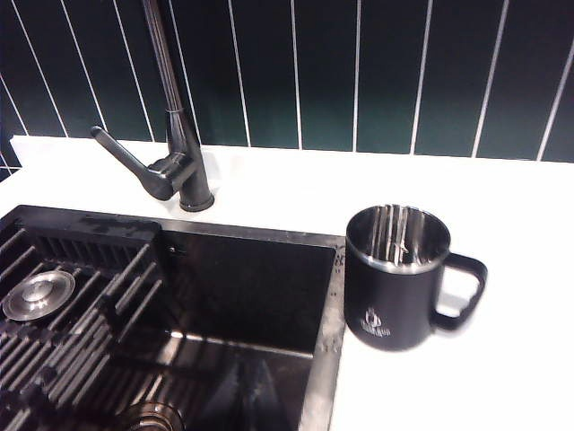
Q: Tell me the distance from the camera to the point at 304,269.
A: 20.1in
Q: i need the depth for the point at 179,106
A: 19.7in
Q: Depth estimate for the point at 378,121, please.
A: 21.1in
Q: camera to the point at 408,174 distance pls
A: 21.9in
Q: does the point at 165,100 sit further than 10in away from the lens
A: Yes
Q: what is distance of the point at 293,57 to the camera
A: 20.2in
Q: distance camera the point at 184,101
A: 20.0in
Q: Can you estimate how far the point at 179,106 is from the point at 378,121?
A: 10.0in
